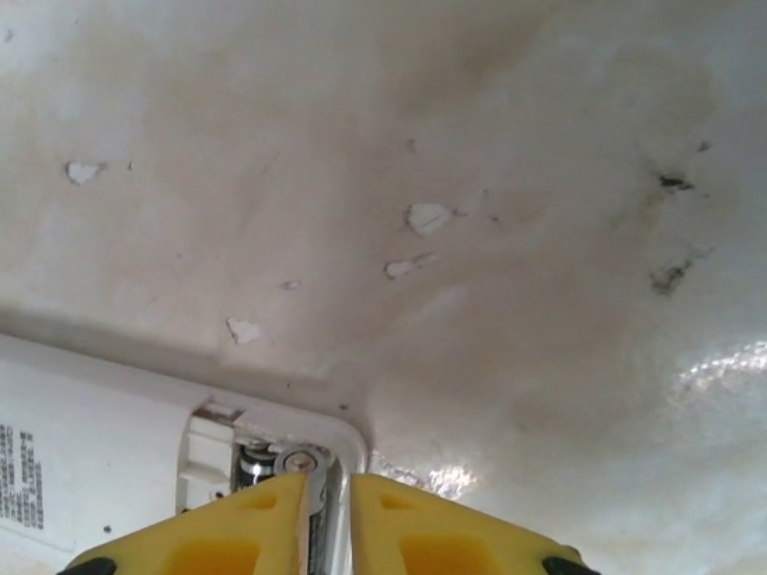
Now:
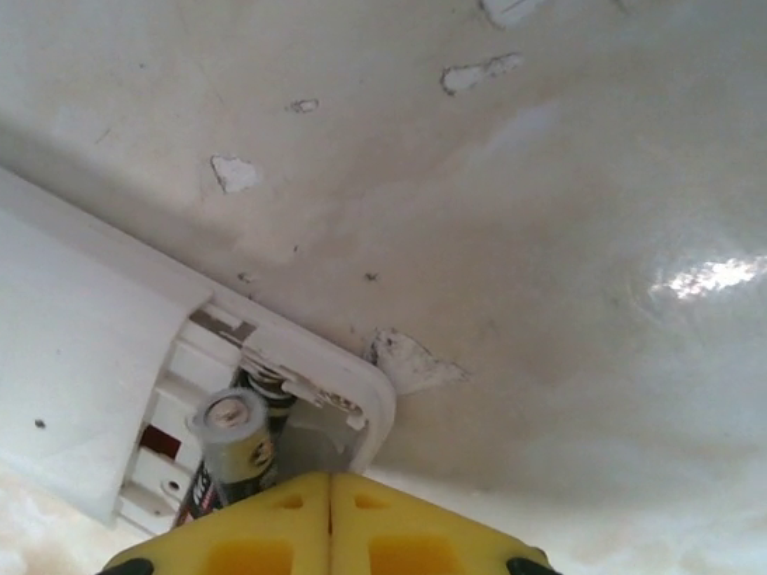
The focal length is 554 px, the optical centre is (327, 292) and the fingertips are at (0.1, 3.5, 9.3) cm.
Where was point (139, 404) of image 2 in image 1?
[170, 490]
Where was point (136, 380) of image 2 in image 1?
[164, 472]
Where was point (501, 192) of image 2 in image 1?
[433, 346]
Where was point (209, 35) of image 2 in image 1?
[225, 237]
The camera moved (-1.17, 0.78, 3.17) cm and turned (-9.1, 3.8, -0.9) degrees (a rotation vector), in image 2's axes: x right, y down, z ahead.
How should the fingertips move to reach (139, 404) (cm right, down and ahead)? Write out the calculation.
Match in image 1: (170, 490)
Lens distortion: small
With the camera's turn undone = (170, 490) rotated by (9.1, -3.8, 0.9) degrees = (135, 396)
Parallax in y = 396 - 404 = -8 px, too small to triangulate
Depth by eye ≈ 8.9 cm
Right of the camera = (x - centre x) × depth / focal length = (139 - 327) × 8.9 / 554 = -3.0 cm
Down from the camera = (y - centre y) × depth / focal length = (404 - 292) × 8.9 / 554 = 1.8 cm
From the fingertips = (right, down, depth) - fingertips = (-3.0, 1.8, 8.9) - (0.1, 3.5, 9.3) = (-3.1, -1.7, -0.4) cm
If I closed now, would that point be between the fingertips? maybe
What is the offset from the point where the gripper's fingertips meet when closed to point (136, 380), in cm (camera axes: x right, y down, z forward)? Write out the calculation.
Match in image 1: (164, 472)
Lens distortion: small
With the camera's turn undone = (164, 472) rotated by (9.1, -3.8, 0.9) degrees = (128, 379)
Parallax in x = 128 - 136 = -8 px, too small to triangulate
Depth by eye ≈ 8.8 cm
Right of the camera = (x - centre x) × depth / focal length = (136 - 327) × 8.8 / 554 = -3.0 cm
Down from the camera = (y - centre y) × depth / focal length = (380 - 292) × 8.8 / 554 = 1.4 cm
From the fingertips = (right, down, depth) - fingertips = (-3.0, 1.4, 8.8) - (0.1, 3.5, 9.3) = (-3.1, -2.1, -0.5) cm
If I closed now, would that point be between the fingertips? no
